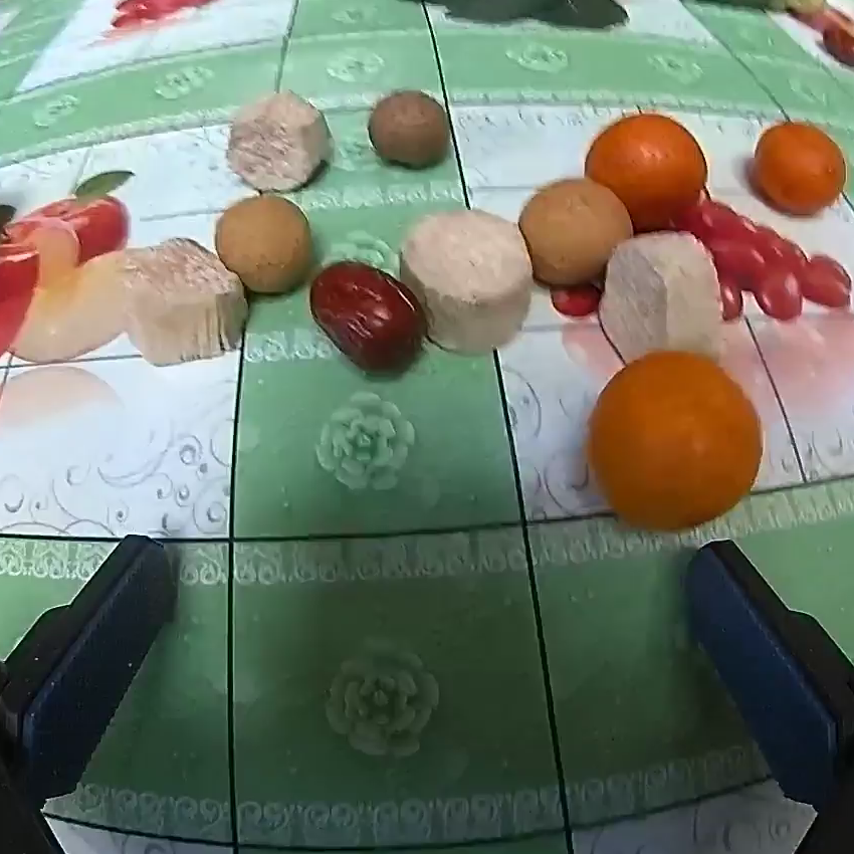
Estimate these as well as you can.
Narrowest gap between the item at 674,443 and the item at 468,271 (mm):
31
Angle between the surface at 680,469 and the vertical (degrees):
44
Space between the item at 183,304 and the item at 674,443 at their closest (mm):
77
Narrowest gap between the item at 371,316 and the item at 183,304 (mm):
17
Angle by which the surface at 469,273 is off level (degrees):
11
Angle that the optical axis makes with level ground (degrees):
62
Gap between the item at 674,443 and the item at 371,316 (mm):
39
